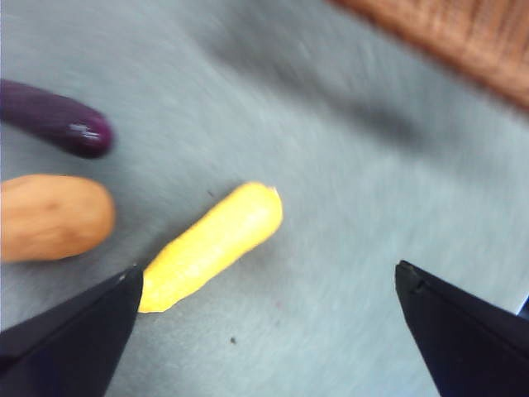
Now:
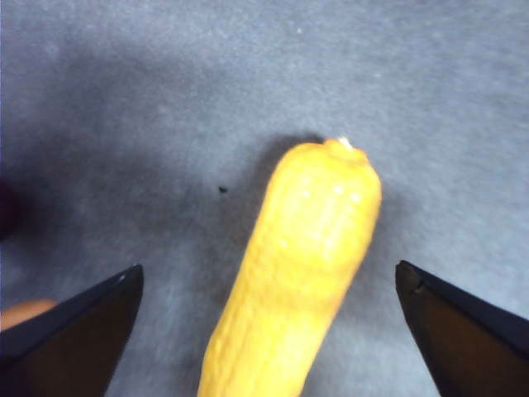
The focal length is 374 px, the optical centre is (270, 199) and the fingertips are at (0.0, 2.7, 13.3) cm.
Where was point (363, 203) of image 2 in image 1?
[276, 209]
